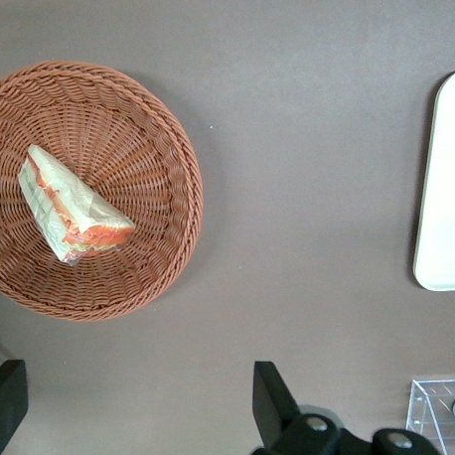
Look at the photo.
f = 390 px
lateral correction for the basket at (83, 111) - left
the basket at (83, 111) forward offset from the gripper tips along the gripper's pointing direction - 12.0 inches
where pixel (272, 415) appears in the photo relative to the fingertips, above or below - below
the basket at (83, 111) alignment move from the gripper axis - left: 3.4 inches and up: 6.1 inches
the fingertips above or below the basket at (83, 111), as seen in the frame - below
